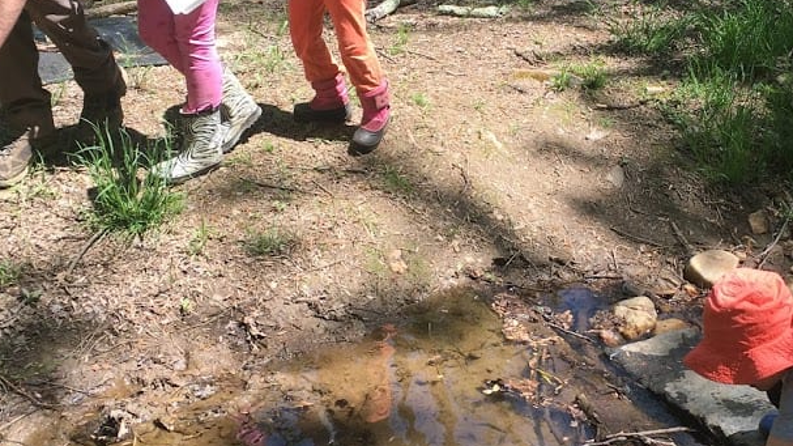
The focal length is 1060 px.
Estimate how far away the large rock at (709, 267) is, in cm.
342.0
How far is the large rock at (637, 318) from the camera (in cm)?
318.9
